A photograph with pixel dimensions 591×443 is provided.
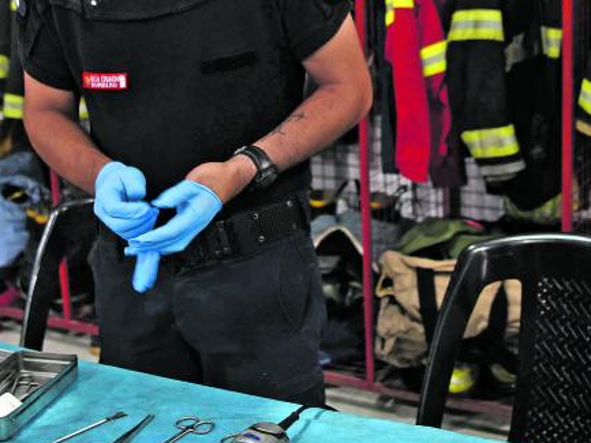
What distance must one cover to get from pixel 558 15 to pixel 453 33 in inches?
13.4

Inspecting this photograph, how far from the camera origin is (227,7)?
2.01 meters

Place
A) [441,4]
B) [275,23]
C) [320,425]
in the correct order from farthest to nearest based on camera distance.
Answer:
[441,4] → [275,23] → [320,425]

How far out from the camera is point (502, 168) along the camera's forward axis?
3.37 m

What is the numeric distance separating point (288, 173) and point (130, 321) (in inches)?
16.1

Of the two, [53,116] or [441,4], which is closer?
[53,116]

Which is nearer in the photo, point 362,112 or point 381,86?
point 362,112

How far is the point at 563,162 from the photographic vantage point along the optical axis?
10.8ft

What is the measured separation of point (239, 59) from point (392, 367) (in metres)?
2.00

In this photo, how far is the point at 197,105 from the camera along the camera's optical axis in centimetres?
204

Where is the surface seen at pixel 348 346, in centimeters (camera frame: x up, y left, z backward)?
(-45, -19, -386)

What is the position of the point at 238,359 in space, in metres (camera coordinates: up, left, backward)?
(-0.26, 0.11, -2.07)

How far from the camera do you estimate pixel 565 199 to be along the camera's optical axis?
3210mm

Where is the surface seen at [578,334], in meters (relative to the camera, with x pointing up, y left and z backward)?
(-0.21, -0.52, -1.95)

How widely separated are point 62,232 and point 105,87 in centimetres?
42

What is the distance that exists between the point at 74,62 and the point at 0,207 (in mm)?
2585

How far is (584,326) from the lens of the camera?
194 cm

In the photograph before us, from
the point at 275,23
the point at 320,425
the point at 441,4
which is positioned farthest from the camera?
the point at 441,4

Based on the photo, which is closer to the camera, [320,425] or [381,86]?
[320,425]

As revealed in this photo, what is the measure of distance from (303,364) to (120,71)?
660mm

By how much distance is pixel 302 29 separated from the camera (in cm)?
203

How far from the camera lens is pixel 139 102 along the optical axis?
2.07 metres

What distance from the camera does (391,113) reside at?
3.64m
